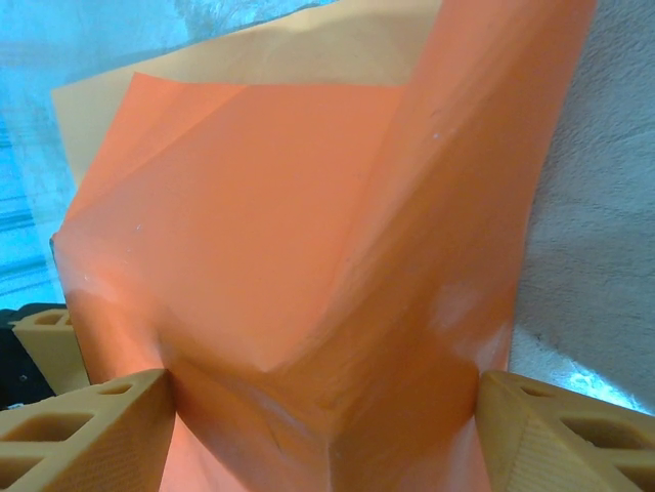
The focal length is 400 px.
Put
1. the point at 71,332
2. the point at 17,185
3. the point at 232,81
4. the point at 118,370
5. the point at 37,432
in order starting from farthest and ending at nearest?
1. the point at 17,185
2. the point at 71,332
3. the point at 232,81
4. the point at 118,370
5. the point at 37,432

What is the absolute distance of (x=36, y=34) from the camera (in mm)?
323

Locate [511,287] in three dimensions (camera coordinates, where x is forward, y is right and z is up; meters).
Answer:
(0.097, 0.045, -0.011)

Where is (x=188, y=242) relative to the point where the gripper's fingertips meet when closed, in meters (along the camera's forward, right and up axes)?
(0.005, -0.034, 0.034)

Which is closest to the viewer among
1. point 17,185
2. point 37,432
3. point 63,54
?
point 37,432

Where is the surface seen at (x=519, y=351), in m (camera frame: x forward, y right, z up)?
(0.106, 0.051, -0.028)

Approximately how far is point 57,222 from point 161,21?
14.27 inches

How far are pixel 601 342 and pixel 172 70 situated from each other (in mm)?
197

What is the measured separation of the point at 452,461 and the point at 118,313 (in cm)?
9.3

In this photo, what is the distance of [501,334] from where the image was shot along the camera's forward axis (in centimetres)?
10.0

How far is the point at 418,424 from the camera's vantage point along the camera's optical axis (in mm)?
79

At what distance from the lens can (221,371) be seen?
73 millimetres

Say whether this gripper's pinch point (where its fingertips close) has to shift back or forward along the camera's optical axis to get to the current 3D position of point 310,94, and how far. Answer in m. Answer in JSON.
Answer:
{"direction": "forward", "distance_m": 0.031}

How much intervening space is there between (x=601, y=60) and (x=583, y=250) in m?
0.039

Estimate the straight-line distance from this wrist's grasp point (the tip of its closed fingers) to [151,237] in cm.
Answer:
6.1

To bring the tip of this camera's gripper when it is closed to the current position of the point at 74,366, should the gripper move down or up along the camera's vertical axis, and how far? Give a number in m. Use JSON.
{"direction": "down", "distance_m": 0.025}

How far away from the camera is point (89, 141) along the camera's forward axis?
29.7 cm

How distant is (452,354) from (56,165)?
42.8 cm

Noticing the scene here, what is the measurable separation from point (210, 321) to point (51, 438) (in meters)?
0.035

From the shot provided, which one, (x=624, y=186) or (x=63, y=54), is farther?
(x=63, y=54)

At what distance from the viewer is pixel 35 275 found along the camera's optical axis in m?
0.612

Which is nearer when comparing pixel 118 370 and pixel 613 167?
pixel 613 167

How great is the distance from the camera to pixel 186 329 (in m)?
0.081

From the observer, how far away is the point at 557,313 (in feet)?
0.317

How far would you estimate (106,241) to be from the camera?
0.116 meters

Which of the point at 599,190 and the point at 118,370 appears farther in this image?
the point at 118,370

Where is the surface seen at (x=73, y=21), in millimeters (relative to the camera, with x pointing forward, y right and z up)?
(261, -164, 145)
